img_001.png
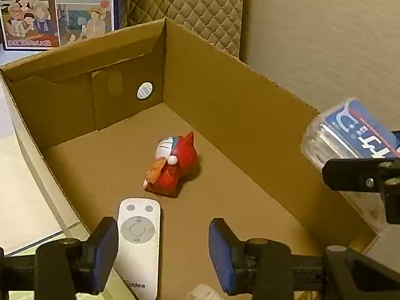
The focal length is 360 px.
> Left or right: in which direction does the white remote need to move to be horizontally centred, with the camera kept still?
Right.
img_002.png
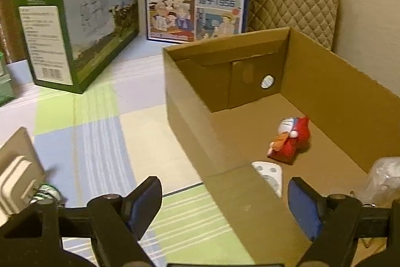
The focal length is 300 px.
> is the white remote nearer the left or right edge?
Right.
